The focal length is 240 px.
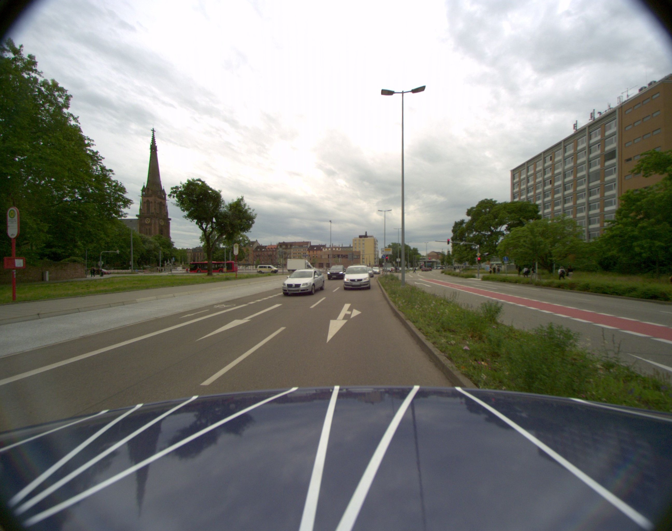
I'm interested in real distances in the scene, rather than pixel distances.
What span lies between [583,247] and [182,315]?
39640 mm

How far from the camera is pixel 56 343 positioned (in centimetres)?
573

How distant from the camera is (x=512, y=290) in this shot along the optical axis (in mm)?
18033

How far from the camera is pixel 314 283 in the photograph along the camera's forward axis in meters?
13.7

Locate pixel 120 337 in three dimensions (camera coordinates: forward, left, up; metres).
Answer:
(6.24, 5.75, -1.82)

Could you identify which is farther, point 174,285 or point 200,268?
point 200,268

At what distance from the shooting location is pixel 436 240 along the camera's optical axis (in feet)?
117

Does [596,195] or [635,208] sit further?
[596,195]

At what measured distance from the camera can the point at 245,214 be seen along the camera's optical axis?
2864cm

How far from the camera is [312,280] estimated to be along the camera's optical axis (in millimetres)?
13770

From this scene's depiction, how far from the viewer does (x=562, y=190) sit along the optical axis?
222 ft

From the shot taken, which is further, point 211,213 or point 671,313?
point 211,213

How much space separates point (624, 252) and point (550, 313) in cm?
1841

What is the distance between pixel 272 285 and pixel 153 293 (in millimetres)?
8820

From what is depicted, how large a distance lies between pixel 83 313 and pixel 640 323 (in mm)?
18777

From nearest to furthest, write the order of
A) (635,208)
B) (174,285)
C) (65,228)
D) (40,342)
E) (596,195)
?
(40,342), (174,285), (635,208), (65,228), (596,195)

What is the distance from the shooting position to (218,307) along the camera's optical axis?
10.5 metres

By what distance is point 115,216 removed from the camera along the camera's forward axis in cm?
3002

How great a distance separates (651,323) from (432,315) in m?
7.24

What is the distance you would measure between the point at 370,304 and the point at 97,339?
8655 mm

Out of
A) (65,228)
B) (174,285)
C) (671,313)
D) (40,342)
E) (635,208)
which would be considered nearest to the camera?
(40,342)

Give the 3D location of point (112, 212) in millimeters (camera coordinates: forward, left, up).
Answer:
(30814, 29347, 7263)

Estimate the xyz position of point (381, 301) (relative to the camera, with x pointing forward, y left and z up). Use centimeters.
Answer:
(1074, -203, -154)
